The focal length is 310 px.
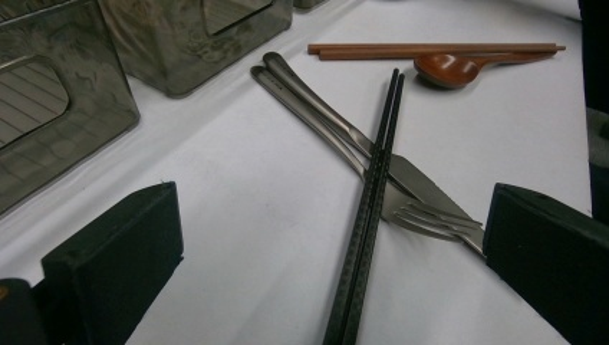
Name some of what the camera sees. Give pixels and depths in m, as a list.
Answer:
- black chopsticks (369, 194): 0.174 m
- fork (433, 216): 0.169 m

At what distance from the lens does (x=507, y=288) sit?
0.152 meters

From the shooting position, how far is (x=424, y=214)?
0.170 m

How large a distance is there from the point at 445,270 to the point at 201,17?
20.5 centimetres

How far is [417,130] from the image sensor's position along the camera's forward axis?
0.725 ft

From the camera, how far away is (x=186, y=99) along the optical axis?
21.7 cm

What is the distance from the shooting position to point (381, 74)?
26.4cm

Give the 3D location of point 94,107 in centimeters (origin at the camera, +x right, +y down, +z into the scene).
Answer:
(-11.2, -3.5, 16.4)

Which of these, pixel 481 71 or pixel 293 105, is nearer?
pixel 293 105

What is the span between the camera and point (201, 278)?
141 millimetres

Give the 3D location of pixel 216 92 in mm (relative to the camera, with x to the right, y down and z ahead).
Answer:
(-64, -58, 225)

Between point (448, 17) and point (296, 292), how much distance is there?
353 mm

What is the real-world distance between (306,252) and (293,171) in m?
0.051

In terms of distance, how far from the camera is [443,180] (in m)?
0.193

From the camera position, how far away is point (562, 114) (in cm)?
25.1

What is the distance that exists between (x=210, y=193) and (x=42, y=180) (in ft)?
0.273

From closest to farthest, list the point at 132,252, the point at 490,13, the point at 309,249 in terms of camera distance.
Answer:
the point at 132,252, the point at 309,249, the point at 490,13

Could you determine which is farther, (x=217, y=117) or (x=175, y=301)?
(x=217, y=117)
